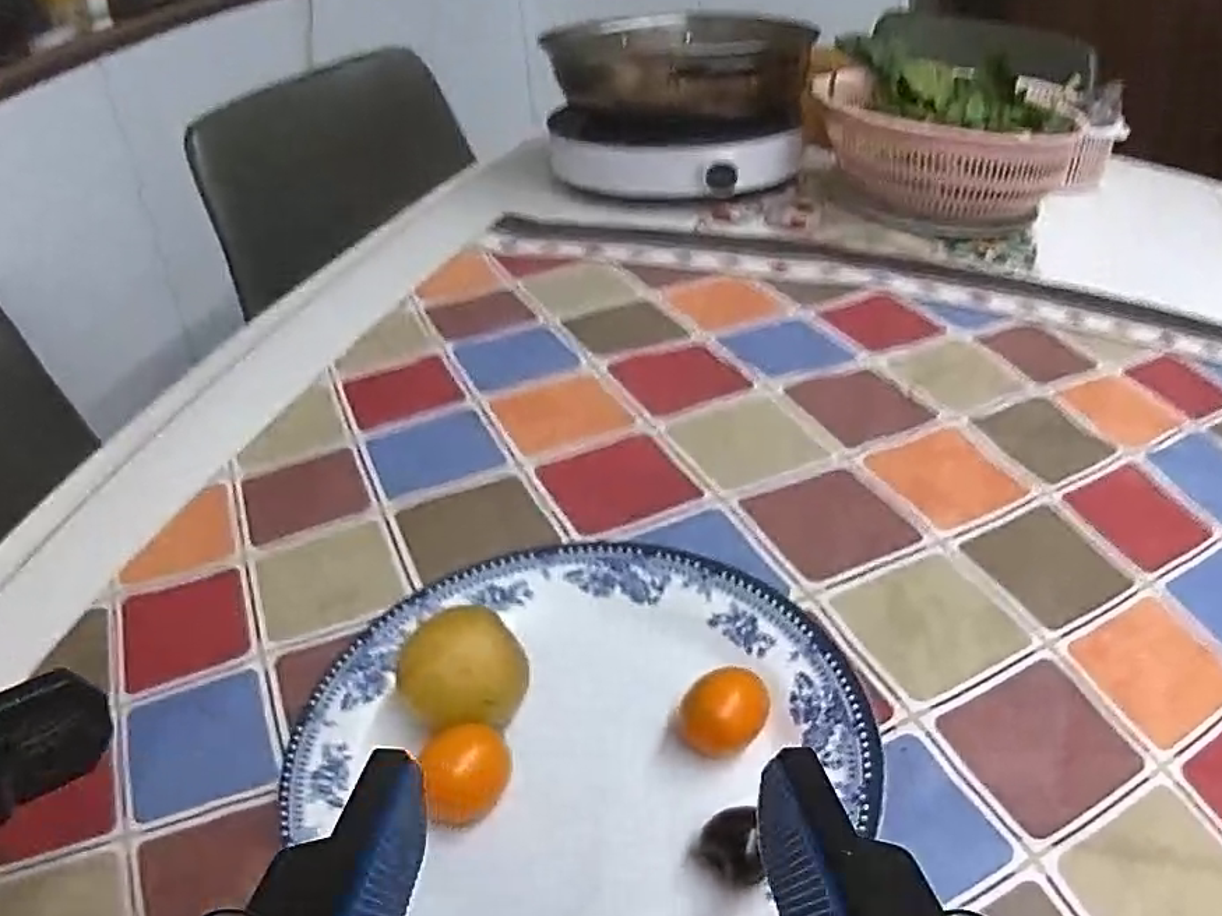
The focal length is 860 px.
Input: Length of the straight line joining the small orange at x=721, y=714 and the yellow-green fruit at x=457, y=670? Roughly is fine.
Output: Straight-line distance, the small orange at x=721, y=714 to the yellow-green fruit at x=457, y=670: 9 centimetres.
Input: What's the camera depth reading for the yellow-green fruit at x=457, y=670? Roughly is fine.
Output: The yellow-green fruit at x=457, y=670 appears at a camera distance of 30 centimetres.
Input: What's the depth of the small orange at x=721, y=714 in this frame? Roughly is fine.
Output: From the lens, the small orange at x=721, y=714 is about 29 centimetres away.
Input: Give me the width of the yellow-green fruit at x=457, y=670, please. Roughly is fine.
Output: The width of the yellow-green fruit at x=457, y=670 is 4 centimetres.
